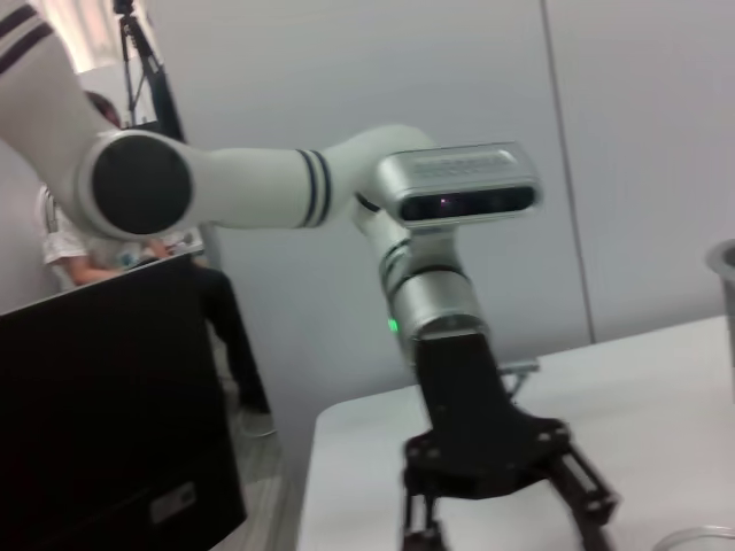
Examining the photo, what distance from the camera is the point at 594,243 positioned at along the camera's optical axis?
31.33 inches

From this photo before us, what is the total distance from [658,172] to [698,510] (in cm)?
39.7

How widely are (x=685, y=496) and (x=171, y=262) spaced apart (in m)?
0.49

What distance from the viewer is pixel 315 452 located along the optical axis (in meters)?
0.72

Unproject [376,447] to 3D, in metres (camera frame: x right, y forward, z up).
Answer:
(0.001, 0.697, -0.168)

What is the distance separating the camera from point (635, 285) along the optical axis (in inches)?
31.95

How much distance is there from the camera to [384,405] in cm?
77.6

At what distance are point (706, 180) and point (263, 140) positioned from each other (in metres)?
0.49

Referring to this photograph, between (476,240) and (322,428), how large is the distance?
273 millimetres

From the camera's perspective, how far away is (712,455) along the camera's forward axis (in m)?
0.55

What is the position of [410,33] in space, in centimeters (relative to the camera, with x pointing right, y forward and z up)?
(3.7, 71.9, 25.3)

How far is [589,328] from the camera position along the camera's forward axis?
830 mm

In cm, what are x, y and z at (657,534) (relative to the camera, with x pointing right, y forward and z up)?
(19.5, 48.6, -17.6)

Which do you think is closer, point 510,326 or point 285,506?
point 510,326

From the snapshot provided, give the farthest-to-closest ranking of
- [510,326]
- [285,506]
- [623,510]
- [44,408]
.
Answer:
[285,506], [510,326], [44,408], [623,510]

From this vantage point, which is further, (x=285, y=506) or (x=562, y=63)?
(x=285, y=506)

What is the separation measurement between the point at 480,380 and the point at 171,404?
43.6 centimetres

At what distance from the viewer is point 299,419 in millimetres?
870

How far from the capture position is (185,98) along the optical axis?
743mm

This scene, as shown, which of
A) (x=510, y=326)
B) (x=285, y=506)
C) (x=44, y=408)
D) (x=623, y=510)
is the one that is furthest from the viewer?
(x=285, y=506)

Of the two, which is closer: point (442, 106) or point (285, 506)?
point (442, 106)

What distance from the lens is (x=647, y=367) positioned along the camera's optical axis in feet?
2.30

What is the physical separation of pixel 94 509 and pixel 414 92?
21.39 inches
